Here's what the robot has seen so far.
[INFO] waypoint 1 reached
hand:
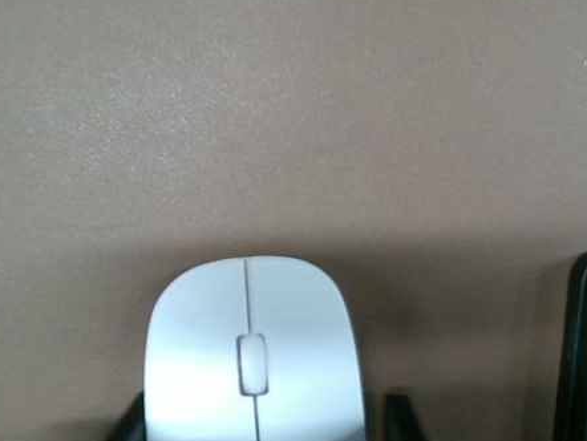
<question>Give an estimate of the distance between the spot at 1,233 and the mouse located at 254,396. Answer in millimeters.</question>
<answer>85</answer>
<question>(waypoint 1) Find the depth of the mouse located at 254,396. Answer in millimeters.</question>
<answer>126</answer>
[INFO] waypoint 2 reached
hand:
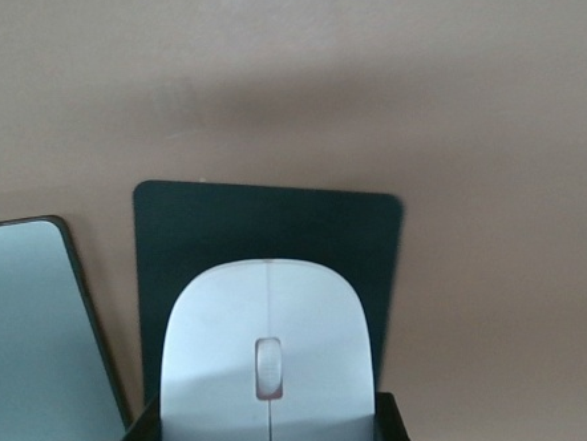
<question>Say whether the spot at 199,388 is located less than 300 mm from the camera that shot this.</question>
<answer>yes</answer>
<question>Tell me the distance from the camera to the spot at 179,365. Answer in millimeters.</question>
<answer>141</answer>
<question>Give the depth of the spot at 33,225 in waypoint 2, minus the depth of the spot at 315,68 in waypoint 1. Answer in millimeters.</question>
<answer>159</answer>
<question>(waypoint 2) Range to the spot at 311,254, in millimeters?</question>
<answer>325</answer>
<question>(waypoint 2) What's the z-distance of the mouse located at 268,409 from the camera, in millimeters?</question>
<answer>139</answer>
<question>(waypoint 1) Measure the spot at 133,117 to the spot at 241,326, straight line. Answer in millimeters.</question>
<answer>67</answer>
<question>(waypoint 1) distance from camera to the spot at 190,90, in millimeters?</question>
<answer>148</answer>
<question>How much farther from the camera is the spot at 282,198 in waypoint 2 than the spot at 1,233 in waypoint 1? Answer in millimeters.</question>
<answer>166</answer>
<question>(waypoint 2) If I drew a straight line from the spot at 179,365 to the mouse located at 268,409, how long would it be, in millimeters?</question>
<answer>27</answer>
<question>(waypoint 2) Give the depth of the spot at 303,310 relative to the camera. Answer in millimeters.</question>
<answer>146</answer>
